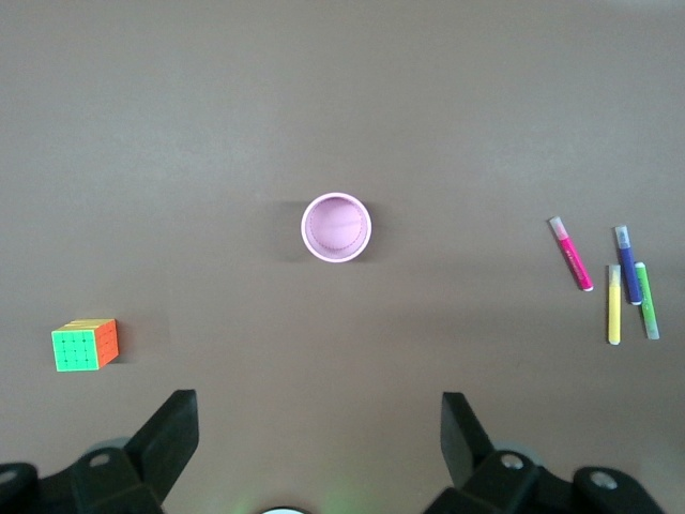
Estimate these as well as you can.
the point at (396, 209) camera range (inches) ... 24.9
the pink marker at (569, 254)–the pink cup at (337, 227) distance (inches) ... 14.4
camera-to-pink marker at (569, 254) distance (inches) ... 25.5
the pink cup at (337, 227) depth (inches) ... 24.6
measured distance the point at (127, 269) to the point at (396, 209) (inches) ... 16.6
